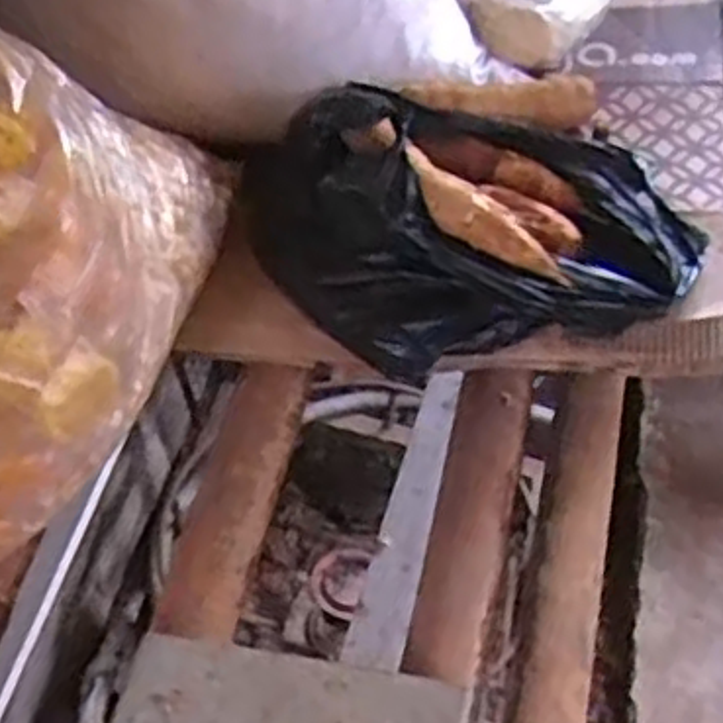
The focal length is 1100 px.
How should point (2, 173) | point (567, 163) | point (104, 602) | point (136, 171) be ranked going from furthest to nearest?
point (104, 602) → point (567, 163) → point (136, 171) → point (2, 173)

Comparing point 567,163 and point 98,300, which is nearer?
point 98,300

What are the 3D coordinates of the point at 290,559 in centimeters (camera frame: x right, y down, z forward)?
(-10.9, 31.0, 174.6)

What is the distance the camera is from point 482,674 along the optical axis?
655mm

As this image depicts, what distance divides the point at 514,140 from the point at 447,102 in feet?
0.215

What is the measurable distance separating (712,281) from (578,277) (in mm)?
113

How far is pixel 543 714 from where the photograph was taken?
2.118 ft

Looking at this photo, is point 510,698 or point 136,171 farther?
point 136,171

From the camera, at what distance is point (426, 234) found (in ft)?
2.552

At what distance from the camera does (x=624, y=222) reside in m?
0.830

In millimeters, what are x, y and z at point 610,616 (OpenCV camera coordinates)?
(372, 380, 1636)

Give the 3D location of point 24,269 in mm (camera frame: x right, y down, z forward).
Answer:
(-186, -51, 621)

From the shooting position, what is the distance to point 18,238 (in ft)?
2.048

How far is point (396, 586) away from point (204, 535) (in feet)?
1.262

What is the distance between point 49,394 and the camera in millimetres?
606

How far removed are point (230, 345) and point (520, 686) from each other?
33.2 cm

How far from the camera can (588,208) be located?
0.850m

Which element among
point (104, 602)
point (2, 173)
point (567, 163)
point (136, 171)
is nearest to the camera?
point (2, 173)

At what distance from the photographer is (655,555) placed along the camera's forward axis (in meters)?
1.695

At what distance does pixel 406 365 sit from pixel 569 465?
0.142m

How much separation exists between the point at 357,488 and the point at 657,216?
112.6 cm

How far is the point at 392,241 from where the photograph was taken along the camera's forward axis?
0.788 meters
